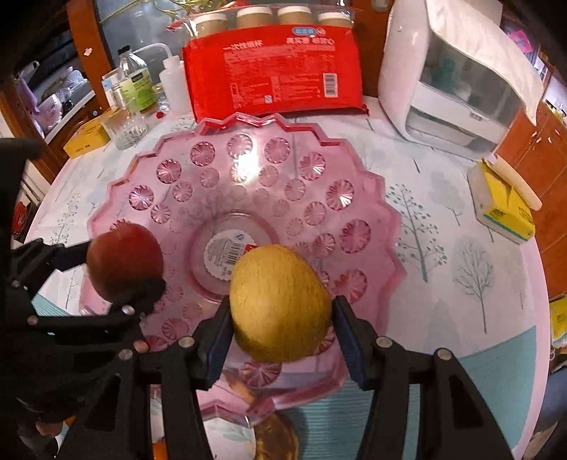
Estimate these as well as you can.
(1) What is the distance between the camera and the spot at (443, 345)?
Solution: Maybe 15.9 cm.
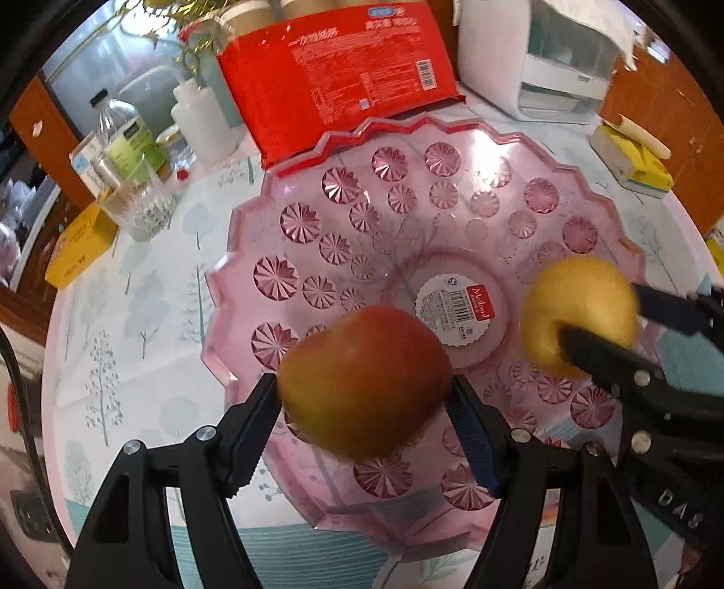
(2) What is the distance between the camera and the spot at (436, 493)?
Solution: Maybe 10.0 cm.
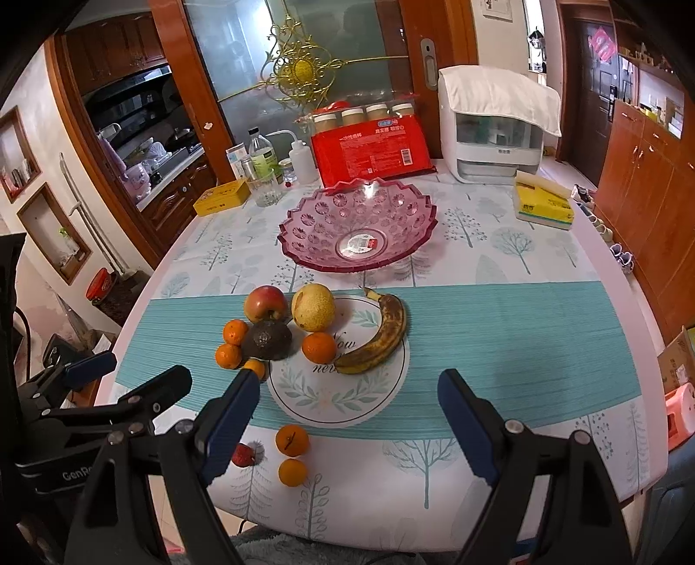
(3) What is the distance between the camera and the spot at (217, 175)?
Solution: Maybe 83.5 cm.
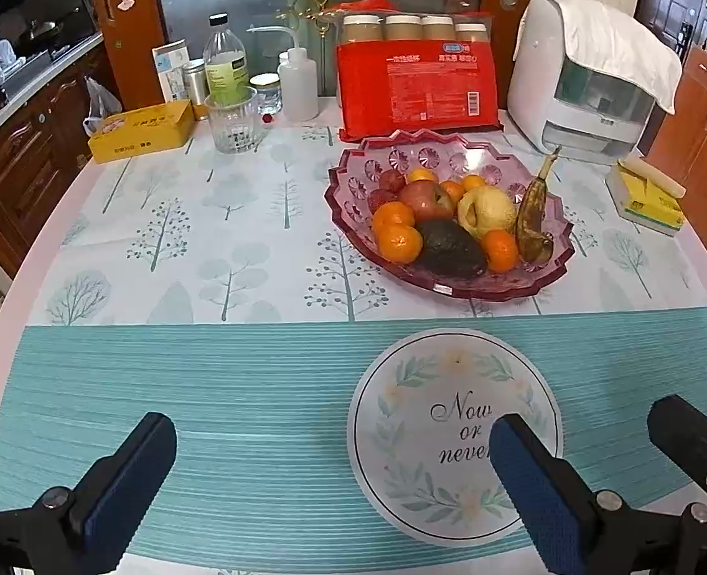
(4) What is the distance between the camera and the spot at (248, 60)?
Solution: Maybe 59.9 cm.
